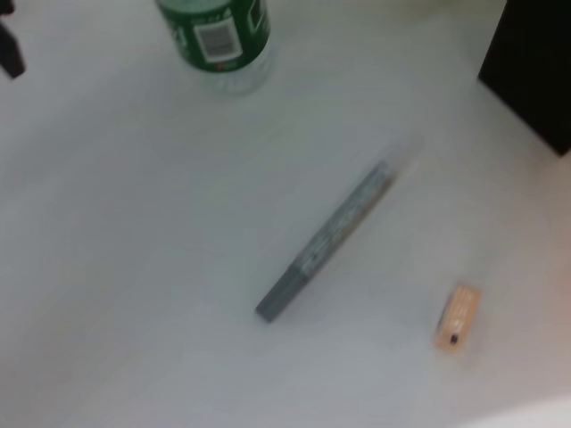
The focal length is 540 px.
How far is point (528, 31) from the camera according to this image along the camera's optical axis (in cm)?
27.6

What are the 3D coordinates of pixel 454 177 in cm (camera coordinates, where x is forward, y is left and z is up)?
(31.8, -9.6, 2.2)

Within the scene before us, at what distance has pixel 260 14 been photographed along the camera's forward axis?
0.30 metres

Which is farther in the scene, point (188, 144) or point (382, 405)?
point (188, 144)

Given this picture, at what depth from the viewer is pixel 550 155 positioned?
317 mm

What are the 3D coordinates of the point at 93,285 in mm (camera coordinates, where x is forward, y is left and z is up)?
(318, 116, -41)

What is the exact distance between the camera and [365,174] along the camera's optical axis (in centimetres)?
32.4

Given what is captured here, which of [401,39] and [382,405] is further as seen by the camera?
[401,39]

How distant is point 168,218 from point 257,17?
0.13m

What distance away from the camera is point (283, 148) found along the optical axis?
33.4 cm

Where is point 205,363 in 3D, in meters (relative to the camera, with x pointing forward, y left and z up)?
(0.297, 0.047, -0.081)

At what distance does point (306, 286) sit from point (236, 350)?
52mm

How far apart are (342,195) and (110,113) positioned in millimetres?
161

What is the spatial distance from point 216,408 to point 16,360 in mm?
118

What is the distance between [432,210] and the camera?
31.3 cm

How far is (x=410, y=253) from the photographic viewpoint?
30.6cm

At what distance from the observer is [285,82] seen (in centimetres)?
35.0

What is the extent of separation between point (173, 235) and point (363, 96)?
0.479 feet

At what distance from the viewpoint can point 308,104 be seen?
34.3 centimetres

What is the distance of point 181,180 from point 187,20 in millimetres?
96
